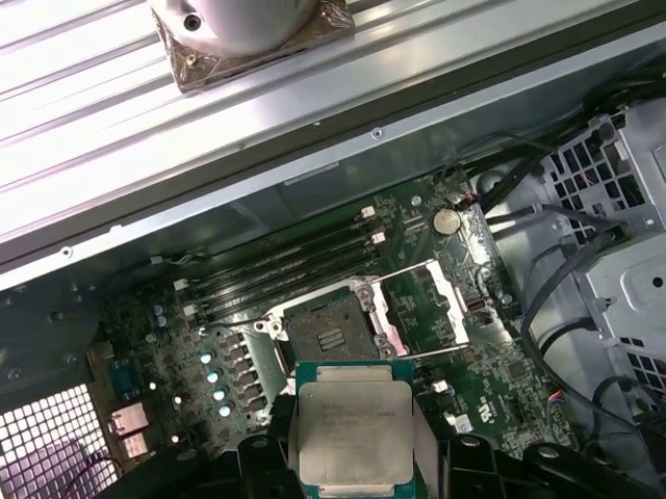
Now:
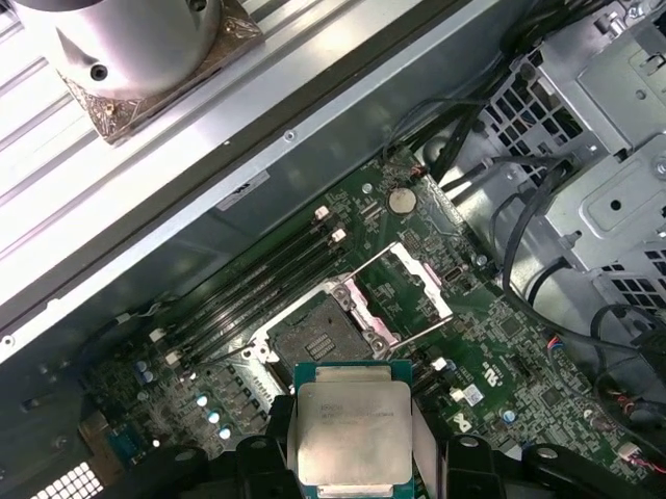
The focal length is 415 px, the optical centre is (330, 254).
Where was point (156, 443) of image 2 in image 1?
[153, 386]
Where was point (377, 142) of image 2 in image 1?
[437, 160]
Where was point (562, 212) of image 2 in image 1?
[604, 275]
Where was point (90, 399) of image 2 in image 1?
[101, 327]
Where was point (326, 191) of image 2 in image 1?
[376, 193]
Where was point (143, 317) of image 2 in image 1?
[172, 264]
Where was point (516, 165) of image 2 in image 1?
[564, 218]
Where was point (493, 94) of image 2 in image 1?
[563, 143]
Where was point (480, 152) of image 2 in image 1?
[532, 195]
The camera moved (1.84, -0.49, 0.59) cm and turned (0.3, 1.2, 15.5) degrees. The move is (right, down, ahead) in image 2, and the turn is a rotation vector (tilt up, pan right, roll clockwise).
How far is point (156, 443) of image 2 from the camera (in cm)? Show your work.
Same point in image 1: (153, 386)
Lens distortion: small
Without the rotation = (153, 386) rotated by (-0.3, -1.2, -15.5) degrees = (185, 434)
Disparity in x = 185 - 156 = 29 px
Pixels from centre = 185 - 330 = -145 px
Depth = (focal length * move right - pixels from centre * move ahead) / disparity = (415 * 1.84 - (-145) * 0.59) / 29 = (763.6 - (-85.55)) / 29 = 849.15 / 29 = 29.3 cm
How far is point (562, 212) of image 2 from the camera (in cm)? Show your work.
Same point in image 1: (604, 275)
Lens distortion: small
Without the rotation = (604, 275) rotated by (-0.3, -1.2, -15.5) degrees = (588, 205)
Disparity in x = 588 - 562 = 26 px
Pixels from centre = 588 - 330 = 258 px
Depth = (focal length * move right - pixels from centre * move ahead) / disparity = (415 * 1.84 - 258 * 0.59) / 26 = (763.6 - 152.22) / 26 = 611.38 / 26 = 23.5 cm
